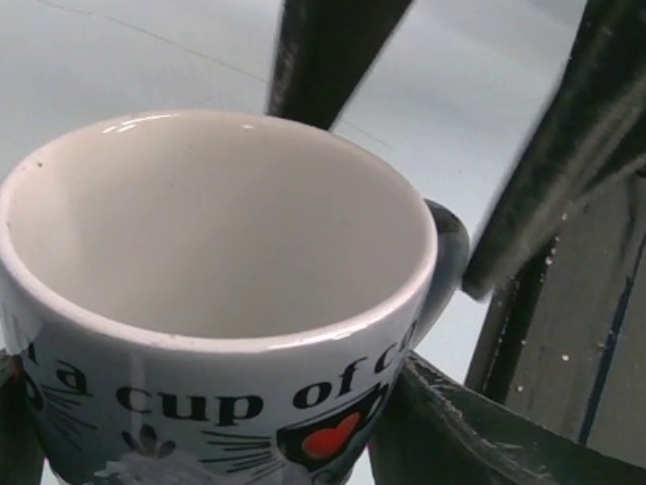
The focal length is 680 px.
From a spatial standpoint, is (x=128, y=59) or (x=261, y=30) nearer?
(x=128, y=59)

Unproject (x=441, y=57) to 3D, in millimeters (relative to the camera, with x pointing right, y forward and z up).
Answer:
(74, 458, 119)

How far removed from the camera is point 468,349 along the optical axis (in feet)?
1.42

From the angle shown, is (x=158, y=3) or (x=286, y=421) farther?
(x=158, y=3)

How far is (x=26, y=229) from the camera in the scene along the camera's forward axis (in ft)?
0.34

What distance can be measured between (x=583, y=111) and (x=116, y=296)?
8.9 centimetres

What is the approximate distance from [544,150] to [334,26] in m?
0.05

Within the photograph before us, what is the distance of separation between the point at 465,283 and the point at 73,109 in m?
0.30

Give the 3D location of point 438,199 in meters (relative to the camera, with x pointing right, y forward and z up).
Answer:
(0.070, 0.441, 0.026)

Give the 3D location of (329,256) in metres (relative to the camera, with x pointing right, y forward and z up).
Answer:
(0.001, 0.130, -0.003)

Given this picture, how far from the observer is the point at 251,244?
139 mm

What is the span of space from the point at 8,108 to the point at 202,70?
0.374 ft

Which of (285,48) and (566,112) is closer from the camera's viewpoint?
(566,112)

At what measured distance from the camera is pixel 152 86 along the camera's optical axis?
38.8 centimetres

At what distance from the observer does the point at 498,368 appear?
1.434 feet

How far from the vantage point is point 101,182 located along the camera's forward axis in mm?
124

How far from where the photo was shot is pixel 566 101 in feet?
0.37

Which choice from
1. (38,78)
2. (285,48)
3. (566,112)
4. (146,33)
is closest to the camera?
(566,112)

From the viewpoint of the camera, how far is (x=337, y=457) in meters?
0.11

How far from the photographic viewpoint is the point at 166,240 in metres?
0.14

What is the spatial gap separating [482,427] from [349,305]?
0.04 m

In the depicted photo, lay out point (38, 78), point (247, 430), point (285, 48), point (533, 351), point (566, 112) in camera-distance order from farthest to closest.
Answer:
point (533, 351) → point (38, 78) → point (285, 48) → point (566, 112) → point (247, 430)
